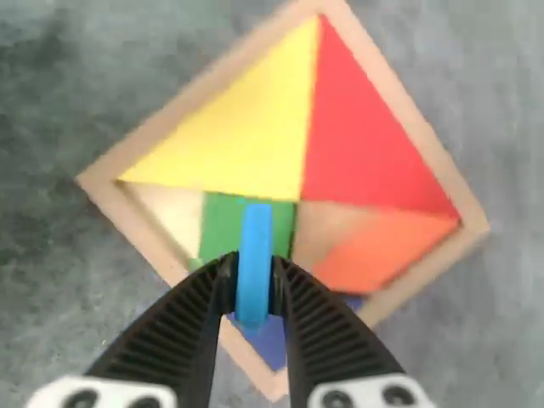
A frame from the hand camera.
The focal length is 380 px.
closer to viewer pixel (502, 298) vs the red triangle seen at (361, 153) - the red triangle seen at (361, 153)
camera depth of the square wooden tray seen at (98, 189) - 14.3 centimetres
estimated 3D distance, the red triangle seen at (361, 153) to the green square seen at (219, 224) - 6.2 centimetres
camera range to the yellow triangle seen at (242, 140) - 14.6 centimetres
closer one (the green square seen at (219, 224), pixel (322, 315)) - pixel (322, 315)
